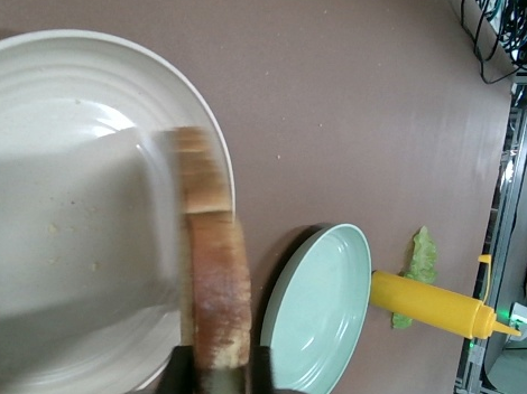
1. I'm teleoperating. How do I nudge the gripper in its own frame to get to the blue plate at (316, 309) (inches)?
right 3.3, down 3.0, forward 12.0
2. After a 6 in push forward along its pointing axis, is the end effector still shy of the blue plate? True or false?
true
